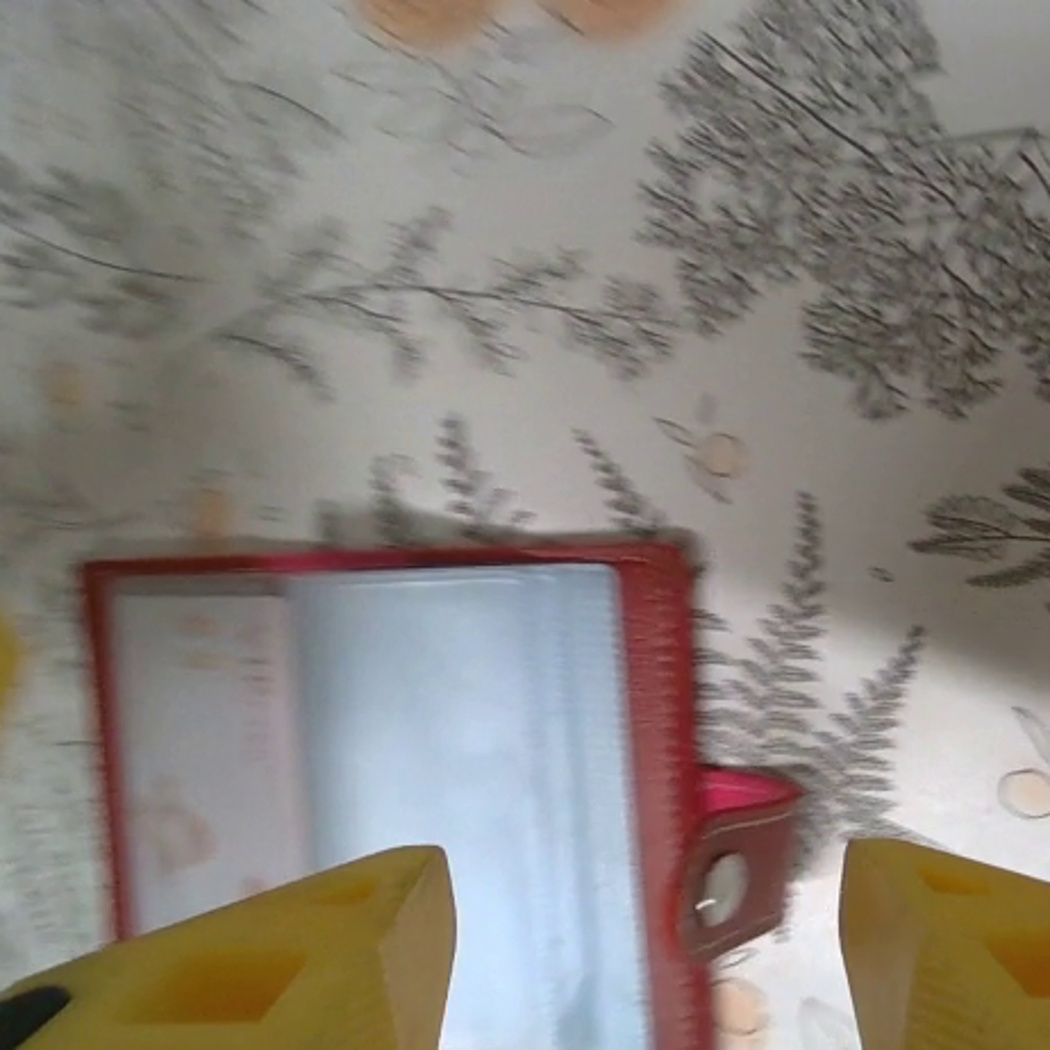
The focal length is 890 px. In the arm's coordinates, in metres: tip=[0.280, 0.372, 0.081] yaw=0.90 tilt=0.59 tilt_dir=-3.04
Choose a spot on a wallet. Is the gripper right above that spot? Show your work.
Wallet: pixel (314, 710)
Going straight down, the gripper lands at: (802, 740)
Gap right in the image ≈ -0.108 m
Gap up in the image ≈ -0.003 m
Image right, in the arm's axes = (cos(yaw), sin(yaw)) = (cos(0.90), sin(0.90)) = (0.622, 0.783)
Image up, in the arm's axes = (-sin(yaw), cos(yaw)) = (-0.783, 0.622)
Move = gap right * image right + gap up * image up = -0.108 * (0.622, 0.783) + (-0.003) * (-0.783, 0.622) = (-0.065, -0.086) m
Target = tip + move = (0.280, 0.372) + (-0.065, -0.086) = (0.215, 0.286) m
Length of the move = sqrt((-0.065)^2 + (-0.086)^2) = 0.108 m
Lined up (within 0.02 m)? 0.108 >= 0.02, so no
